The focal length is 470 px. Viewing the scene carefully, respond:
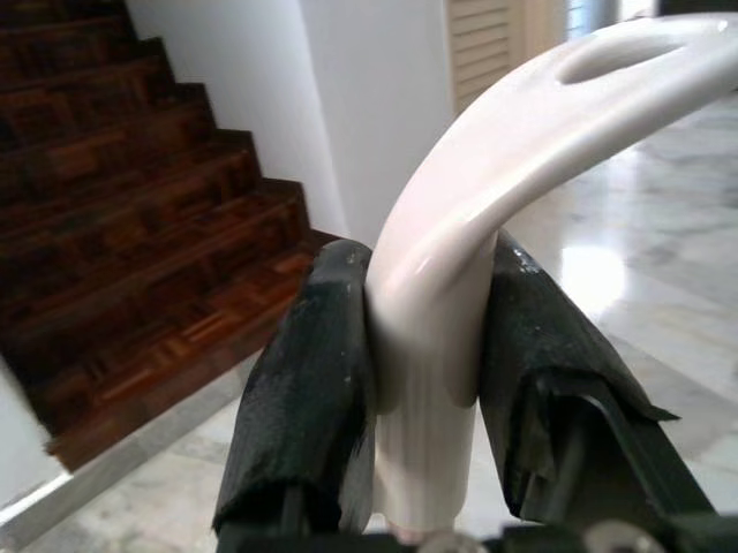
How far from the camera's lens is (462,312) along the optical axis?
66 mm

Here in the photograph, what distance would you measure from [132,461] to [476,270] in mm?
1163

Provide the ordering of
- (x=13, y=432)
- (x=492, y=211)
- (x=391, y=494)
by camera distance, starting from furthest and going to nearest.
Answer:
(x=13, y=432), (x=391, y=494), (x=492, y=211)

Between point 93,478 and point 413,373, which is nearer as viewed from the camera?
point 413,373

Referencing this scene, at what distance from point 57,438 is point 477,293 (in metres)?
1.11

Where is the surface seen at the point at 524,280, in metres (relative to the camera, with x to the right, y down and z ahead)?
(0.023, 0.001, 0.072)

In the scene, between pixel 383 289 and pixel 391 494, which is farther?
pixel 391 494

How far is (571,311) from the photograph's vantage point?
0.07 meters

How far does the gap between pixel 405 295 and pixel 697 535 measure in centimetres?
4.9

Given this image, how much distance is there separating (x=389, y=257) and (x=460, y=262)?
0.037 ft

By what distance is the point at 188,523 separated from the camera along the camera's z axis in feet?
2.93

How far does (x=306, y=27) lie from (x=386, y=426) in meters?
1.16

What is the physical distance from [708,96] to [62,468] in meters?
1.17

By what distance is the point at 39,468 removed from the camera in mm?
905

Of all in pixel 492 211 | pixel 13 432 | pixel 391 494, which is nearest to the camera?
pixel 492 211

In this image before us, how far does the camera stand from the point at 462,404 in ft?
0.27

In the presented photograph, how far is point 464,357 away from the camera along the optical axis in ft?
0.24

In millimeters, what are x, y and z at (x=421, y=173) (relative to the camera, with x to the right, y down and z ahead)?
(7, -14, 69)

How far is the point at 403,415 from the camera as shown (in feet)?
0.26

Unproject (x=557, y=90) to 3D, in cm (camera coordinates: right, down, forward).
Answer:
(2.5, -2.4, 6.3)

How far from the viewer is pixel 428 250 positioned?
0.198 feet

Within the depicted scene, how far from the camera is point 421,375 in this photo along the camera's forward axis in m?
0.07

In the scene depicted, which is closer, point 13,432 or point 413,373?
point 413,373
